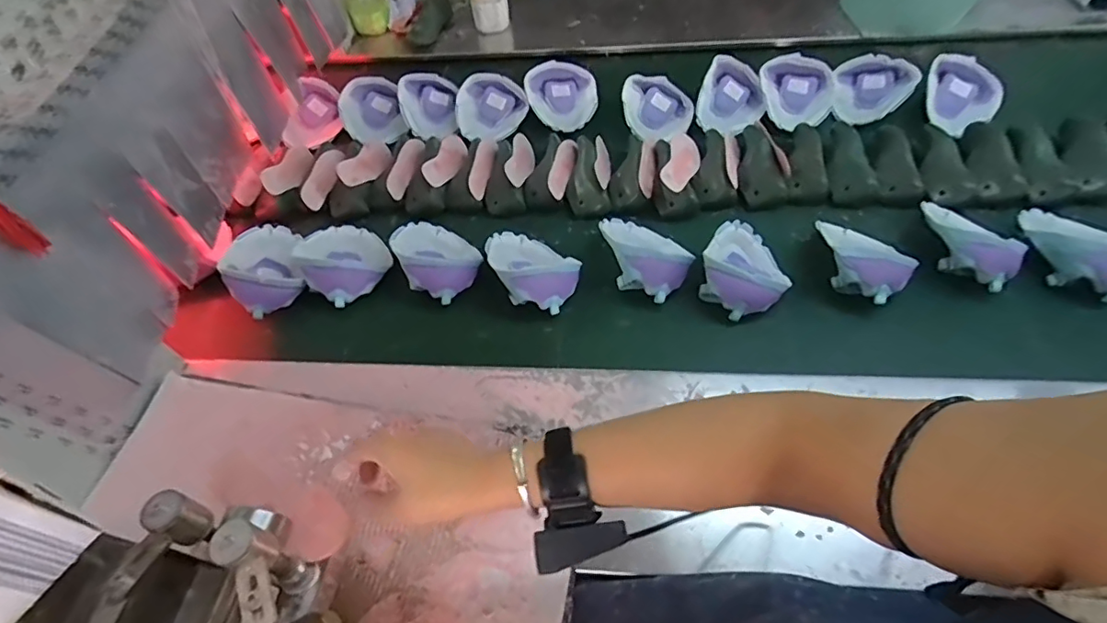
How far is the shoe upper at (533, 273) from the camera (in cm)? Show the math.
Opposite edges: (484, 246), (575, 290)
Physical size ≈ 15.0 cm
Size in the image = √((575 − 484)² + (290 − 246)²) = 101 px
Focal length ≈ 550 px
Depth = focal length × physical size / size in the image = 550 × 15.0 / 101 = 81.7 cm
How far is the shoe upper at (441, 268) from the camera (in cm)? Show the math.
Opposite edges: (388, 239), (473, 281)
Physical size ≈ 14.7 cm
Size in the image = √((473 − 388)² + (281 − 239)²) = 95 px
Depth = focal length × physical size / size in the image = 550 × 14.7 / 95 = 85.1 cm
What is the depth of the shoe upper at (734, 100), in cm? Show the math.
Opposite edges: (723, 54), (724, 137)
Physical size ≈ 15.5 cm
Size in the image = √((724 − 723)² + (137 − 54)²) = 83 px
Depth = focal length × physical size / size in the image = 550 × 15.5 / 83 = 102.7 cm
